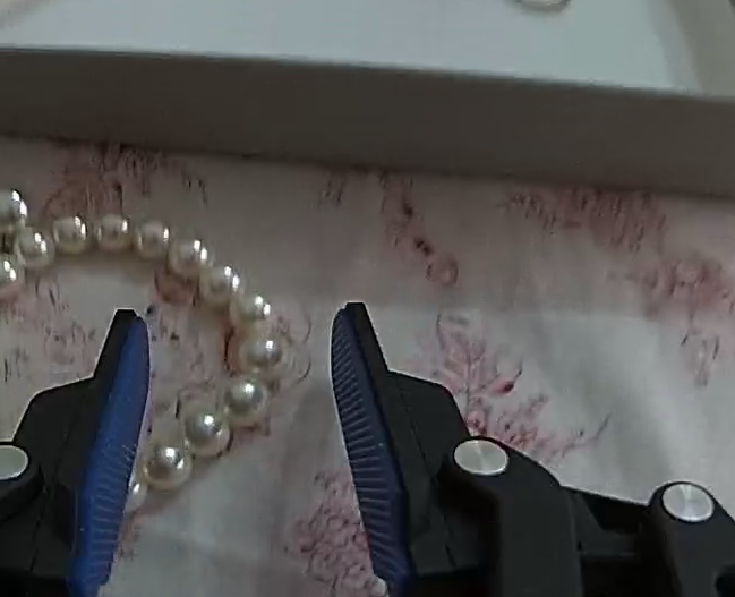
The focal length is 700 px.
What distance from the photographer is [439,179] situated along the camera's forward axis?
0.160 m

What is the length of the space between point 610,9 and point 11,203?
6.93 inches

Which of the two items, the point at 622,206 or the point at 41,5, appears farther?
the point at 41,5

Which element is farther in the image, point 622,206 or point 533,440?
point 622,206

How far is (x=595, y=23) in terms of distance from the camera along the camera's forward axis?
188 mm

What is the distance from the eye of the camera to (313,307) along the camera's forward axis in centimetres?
14.4

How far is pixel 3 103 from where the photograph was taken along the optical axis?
14.5cm

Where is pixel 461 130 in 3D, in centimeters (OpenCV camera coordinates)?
(2.0, -3.4, 14.3)

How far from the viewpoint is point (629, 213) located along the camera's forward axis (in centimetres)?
15.8

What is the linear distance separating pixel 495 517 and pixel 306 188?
0.099 meters

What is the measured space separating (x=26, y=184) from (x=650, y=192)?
0.153 metres

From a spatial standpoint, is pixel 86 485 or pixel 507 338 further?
pixel 507 338

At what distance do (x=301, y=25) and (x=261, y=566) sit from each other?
13.9 centimetres

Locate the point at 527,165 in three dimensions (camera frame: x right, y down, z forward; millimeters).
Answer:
(36, -28, 152)

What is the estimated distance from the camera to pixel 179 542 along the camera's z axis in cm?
12.0

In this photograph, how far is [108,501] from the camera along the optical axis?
0.085m

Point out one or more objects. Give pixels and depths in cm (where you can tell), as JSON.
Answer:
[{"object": "grey tray", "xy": [244, 119], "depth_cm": 14.5}, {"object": "white pearl bracelet", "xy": [205, 431]}]

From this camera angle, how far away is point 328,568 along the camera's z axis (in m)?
0.120
